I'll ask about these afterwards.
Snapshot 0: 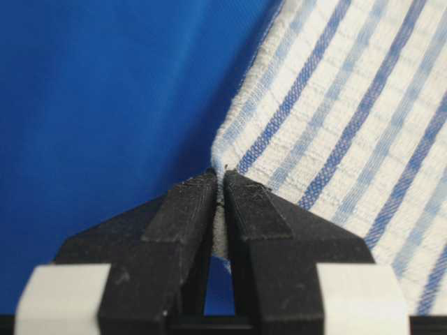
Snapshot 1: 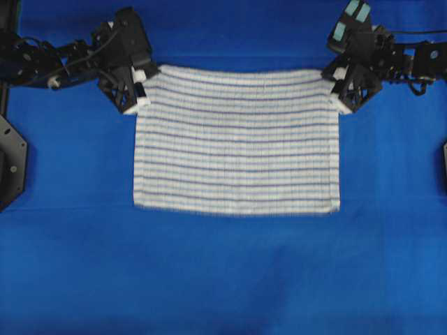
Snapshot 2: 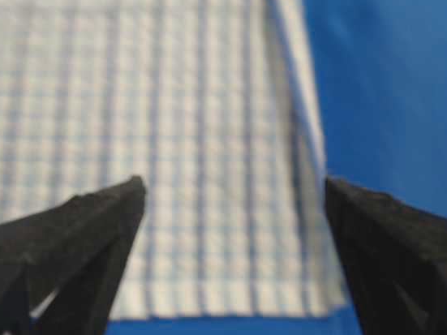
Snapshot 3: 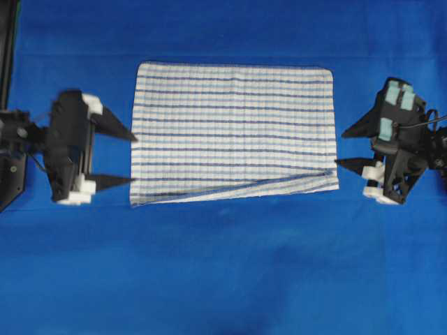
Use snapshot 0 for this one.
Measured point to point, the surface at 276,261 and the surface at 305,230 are 1.6 centimetres apart.
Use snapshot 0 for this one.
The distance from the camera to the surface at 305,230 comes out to 9.7 centimetres.
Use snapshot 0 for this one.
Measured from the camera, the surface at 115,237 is 9.4 centimetres away.
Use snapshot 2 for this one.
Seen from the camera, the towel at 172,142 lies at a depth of 26.6 centimetres.
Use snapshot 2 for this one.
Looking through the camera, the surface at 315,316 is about 23.6 centimetres away.
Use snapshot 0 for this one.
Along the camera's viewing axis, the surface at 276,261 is 8.4 centimetres out.
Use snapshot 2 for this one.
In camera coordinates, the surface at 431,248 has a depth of 9.8 centimetres.
